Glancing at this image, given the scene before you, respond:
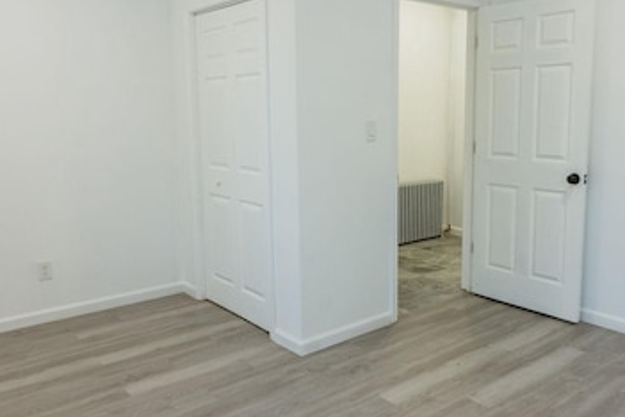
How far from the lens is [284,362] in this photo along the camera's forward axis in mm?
3116

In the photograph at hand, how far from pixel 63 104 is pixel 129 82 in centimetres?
45

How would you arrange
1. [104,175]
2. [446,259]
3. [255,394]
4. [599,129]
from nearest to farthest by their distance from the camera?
[255,394]
[599,129]
[104,175]
[446,259]

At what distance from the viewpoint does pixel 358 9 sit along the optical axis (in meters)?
3.15

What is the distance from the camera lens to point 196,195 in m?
4.11

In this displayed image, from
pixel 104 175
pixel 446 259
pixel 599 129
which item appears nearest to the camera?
pixel 599 129

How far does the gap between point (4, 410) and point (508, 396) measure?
91.9 inches

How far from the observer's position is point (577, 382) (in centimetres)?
277

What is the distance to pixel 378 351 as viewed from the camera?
3.21m

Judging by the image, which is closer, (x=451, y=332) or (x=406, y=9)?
(x=451, y=332)

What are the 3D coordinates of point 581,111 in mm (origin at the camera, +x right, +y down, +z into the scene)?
(1613, -582, 3280)

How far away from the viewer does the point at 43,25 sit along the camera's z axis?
3.62 metres

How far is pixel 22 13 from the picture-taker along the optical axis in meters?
3.54

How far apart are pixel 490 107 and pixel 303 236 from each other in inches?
65.1

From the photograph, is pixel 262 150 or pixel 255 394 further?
pixel 262 150

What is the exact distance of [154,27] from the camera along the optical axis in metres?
4.03

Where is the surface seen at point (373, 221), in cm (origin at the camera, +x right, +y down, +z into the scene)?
(38, 8, 344)

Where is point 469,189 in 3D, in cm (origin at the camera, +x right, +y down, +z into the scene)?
(115, -14, 406)

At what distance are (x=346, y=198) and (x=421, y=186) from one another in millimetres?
2741

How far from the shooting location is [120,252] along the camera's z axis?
410cm

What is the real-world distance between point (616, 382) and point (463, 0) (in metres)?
2.47

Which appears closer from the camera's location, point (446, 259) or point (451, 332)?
point (451, 332)

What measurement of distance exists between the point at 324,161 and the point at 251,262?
2.91 ft
